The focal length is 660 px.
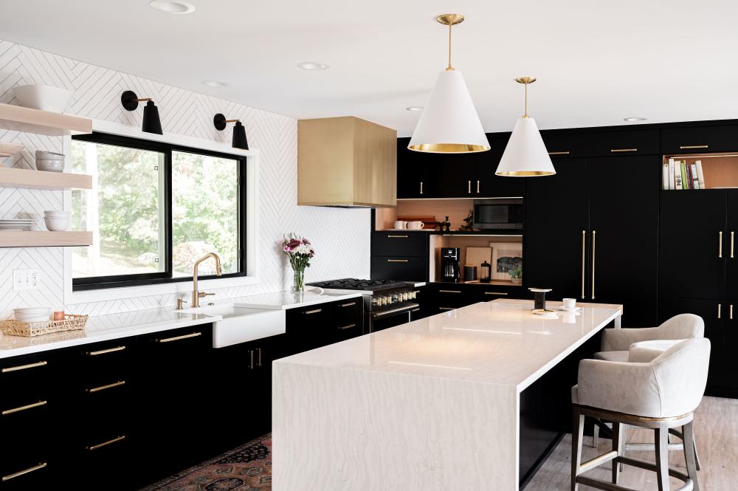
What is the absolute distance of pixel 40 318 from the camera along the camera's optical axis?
3.38 meters

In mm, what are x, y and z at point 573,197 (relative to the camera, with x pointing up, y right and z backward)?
(459, 1959, -6289)

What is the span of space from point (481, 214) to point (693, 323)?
3.10m

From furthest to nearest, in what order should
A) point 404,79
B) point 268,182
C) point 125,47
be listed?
point 268,182 > point 404,79 > point 125,47

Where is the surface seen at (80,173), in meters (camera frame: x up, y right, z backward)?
(0.45, -1.77, -4.05)

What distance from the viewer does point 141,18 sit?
316 cm

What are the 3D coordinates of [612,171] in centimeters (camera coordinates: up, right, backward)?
(69, 227, -613)

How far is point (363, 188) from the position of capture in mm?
6000

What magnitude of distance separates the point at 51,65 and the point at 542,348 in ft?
10.1

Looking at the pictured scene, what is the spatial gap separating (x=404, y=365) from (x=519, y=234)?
426cm

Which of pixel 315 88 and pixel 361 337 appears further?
pixel 315 88

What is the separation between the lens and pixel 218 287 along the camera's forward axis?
4.97 metres

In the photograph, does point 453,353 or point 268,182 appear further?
point 268,182

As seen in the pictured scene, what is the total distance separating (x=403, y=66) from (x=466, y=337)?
5.68 ft

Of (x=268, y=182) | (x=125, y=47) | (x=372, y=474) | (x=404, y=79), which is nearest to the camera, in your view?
(x=372, y=474)

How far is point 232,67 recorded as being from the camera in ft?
13.4

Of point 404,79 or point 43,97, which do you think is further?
point 404,79

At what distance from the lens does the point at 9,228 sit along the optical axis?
10.8 ft

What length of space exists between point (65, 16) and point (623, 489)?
11.5 feet

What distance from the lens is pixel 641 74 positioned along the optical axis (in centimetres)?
415

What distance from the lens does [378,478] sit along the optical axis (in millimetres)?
2521

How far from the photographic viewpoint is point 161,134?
432cm

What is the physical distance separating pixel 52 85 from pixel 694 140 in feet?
16.9
